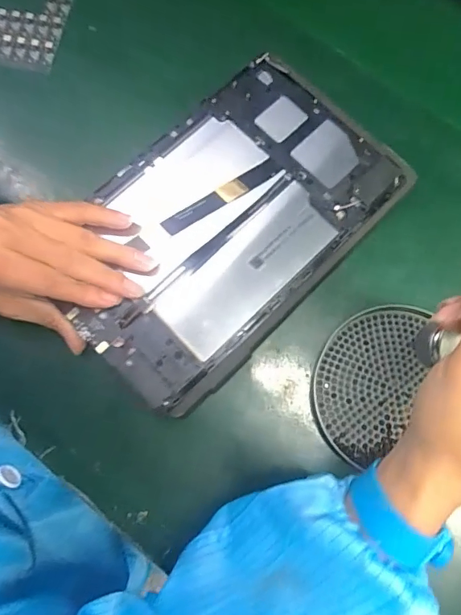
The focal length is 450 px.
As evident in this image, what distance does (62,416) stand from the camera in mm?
332

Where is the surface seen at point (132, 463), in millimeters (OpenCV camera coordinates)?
(-64, 107, 313)

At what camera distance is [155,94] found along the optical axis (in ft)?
1.968

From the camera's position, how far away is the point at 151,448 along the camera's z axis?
317mm

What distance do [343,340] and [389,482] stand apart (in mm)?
123

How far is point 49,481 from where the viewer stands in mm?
394

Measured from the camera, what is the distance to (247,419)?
315 mm

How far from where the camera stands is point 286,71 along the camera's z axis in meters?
0.340

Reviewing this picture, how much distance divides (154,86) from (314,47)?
10.54 inches

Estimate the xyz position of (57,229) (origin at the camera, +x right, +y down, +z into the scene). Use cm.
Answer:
(-10.8, -4.9, 30.2)

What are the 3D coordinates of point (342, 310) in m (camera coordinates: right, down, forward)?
(0.084, 0.002, 0.317)

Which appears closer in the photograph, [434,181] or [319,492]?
[319,492]

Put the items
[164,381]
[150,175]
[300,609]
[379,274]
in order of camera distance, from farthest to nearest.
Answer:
[150,175] → [379,274] → [164,381] → [300,609]

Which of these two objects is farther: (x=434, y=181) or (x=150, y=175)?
(x=150, y=175)

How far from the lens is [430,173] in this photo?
34.8 cm

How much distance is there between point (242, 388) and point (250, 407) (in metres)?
0.015

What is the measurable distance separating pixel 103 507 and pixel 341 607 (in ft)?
0.574

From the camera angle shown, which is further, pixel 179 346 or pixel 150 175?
pixel 150 175

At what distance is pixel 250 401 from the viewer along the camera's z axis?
31.8 centimetres

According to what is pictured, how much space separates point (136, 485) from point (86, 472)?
0.034 meters

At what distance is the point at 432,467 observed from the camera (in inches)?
7.06

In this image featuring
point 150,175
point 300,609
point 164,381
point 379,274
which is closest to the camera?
point 300,609

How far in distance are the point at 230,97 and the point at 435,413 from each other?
272 mm
